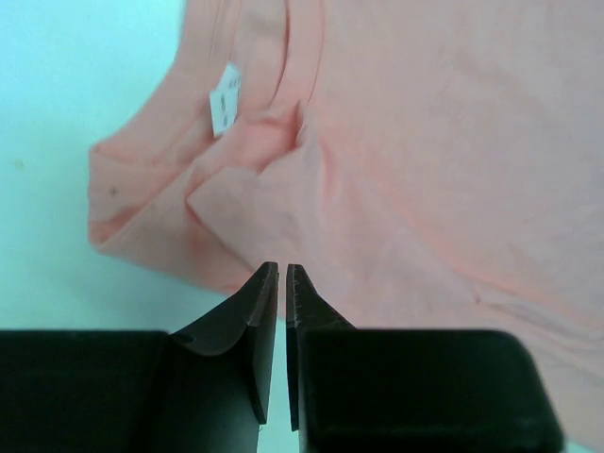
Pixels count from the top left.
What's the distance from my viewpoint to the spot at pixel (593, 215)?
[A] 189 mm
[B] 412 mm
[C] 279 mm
C
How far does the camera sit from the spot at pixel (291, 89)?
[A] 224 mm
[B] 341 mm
A
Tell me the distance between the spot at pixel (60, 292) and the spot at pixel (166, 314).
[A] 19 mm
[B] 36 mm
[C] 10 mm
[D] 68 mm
D
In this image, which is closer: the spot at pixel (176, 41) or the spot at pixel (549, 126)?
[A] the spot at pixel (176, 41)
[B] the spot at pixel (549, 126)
A
